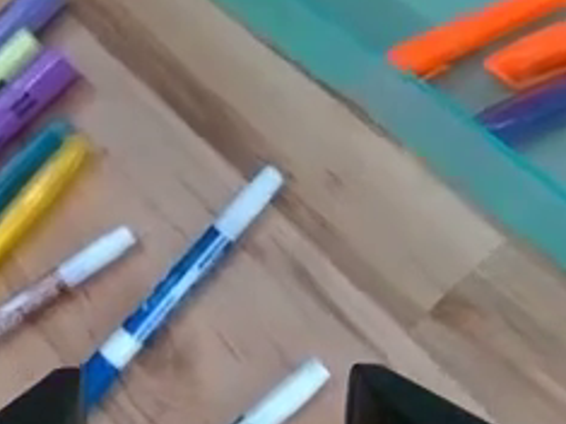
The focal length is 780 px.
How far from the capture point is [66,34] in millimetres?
345

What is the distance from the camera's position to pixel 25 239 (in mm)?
308

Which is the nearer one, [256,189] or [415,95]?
[415,95]

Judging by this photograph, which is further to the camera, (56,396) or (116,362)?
(116,362)

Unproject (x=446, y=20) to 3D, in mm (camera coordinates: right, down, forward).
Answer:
(57, -68, 298)

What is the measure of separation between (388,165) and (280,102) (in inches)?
1.95

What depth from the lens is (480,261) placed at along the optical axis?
0.261m

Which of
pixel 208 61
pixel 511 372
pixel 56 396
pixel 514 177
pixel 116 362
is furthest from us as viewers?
pixel 208 61

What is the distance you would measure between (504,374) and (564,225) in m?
0.055

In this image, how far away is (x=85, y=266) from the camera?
0.940 ft

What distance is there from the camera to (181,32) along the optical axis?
0.329 meters

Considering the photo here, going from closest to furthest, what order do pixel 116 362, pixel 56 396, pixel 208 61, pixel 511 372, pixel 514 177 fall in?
pixel 56 396 < pixel 514 177 < pixel 511 372 < pixel 116 362 < pixel 208 61

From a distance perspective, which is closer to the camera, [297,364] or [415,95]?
[415,95]

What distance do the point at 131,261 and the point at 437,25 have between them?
0.140m

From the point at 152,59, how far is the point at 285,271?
113mm

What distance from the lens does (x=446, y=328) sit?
25.5cm

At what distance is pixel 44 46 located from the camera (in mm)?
335

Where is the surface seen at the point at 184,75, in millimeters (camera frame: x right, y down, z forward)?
(-41, -55, 320)

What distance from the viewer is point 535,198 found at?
0.214 m

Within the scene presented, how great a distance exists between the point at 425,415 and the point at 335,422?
0.166m

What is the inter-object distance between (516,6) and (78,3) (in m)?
0.184

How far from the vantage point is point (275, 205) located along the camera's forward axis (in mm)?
286

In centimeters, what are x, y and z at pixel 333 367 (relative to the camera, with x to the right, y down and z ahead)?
(1.6, 5.1, 25.8)
